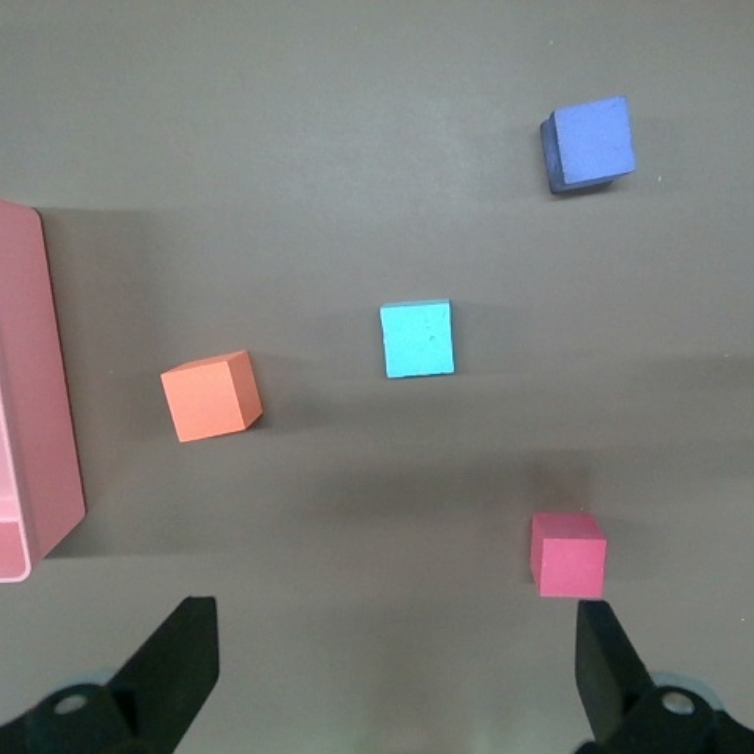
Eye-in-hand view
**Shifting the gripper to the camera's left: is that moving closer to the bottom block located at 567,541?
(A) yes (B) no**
(B) no

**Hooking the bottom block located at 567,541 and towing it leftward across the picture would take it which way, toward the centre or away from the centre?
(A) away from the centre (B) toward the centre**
(B) toward the centre

